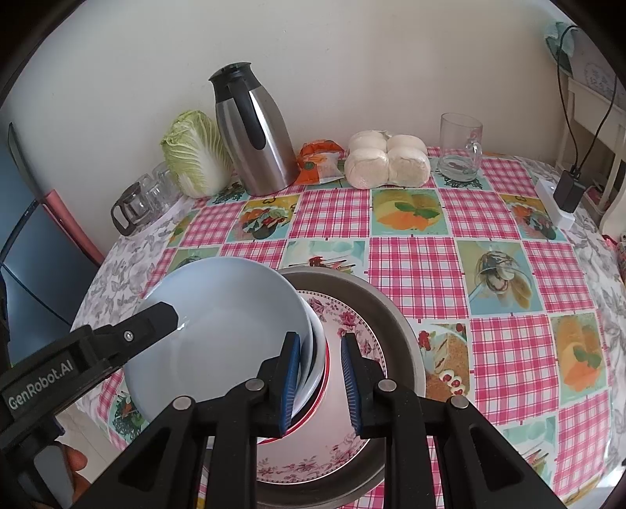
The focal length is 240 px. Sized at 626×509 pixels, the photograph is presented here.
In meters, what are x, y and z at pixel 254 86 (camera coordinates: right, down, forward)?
(-0.109, -0.329, 0.310)

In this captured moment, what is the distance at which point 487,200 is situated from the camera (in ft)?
1.058

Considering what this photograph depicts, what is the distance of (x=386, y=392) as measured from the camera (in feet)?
0.219

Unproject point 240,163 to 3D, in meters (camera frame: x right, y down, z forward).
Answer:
(-0.150, -0.220, 0.417)

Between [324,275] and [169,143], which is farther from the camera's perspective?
[169,143]

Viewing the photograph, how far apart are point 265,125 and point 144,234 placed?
1.386ft

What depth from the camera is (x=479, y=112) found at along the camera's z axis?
0.371 m

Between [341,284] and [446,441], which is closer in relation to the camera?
[446,441]

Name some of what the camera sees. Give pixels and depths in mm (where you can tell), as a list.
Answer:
- floral plate [352, 325]: 208 mm
- orange packet [319, 161]: 413 mm
- checked tablecloth [415, 270]: 284 mm
- metal basin [395, 313]: 194 mm
- glass mug [460, 147]
- top pale blue bowl [223, 325]: 137 mm

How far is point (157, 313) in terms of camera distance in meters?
0.112

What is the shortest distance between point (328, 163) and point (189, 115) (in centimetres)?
31.3

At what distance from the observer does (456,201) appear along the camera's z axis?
0.333 meters

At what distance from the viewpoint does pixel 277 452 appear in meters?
0.162

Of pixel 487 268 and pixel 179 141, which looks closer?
pixel 487 268

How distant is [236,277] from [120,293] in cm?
46.7

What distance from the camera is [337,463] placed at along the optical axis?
0.134 m

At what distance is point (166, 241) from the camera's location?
458 mm

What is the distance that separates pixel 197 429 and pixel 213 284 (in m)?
0.100
